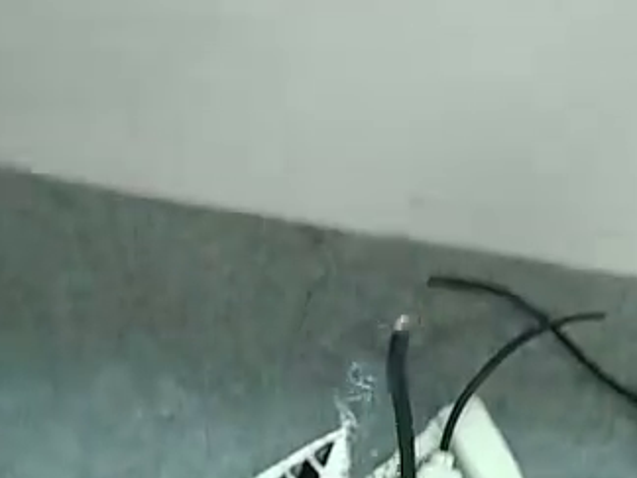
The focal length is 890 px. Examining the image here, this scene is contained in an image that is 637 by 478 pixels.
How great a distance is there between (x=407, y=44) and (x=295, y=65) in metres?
0.050

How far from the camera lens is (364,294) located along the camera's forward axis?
1.441 feet

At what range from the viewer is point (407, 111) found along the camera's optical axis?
40.2 centimetres

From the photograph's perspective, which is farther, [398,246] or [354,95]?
[398,246]

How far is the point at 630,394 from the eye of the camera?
414mm

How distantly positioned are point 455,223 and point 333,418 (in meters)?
0.122

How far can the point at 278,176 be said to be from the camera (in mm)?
444

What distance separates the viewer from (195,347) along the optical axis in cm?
41.4

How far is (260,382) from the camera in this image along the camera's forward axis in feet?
1.330

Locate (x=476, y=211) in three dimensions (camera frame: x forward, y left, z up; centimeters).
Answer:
(44.3, -7.9, 1.4)

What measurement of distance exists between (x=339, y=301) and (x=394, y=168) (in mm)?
70

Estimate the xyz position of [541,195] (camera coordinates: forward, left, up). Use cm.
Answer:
(42.9, -10.9, 2.1)

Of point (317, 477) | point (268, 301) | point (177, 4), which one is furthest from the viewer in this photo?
point (268, 301)

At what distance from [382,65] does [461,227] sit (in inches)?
4.13

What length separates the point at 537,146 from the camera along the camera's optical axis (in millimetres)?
408

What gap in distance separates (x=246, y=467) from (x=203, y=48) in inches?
7.03

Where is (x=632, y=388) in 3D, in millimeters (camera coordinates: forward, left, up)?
(419, -154, -73)

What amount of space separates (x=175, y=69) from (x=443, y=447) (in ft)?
0.654

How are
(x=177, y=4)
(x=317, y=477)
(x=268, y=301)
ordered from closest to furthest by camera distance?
(x=317, y=477) → (x=177, y=4) → (x=268, y=301)

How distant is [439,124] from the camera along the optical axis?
1.330 ft

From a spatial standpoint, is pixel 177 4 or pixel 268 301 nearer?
pixel 177 4

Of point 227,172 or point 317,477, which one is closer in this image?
point 317,477

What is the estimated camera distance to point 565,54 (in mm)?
368
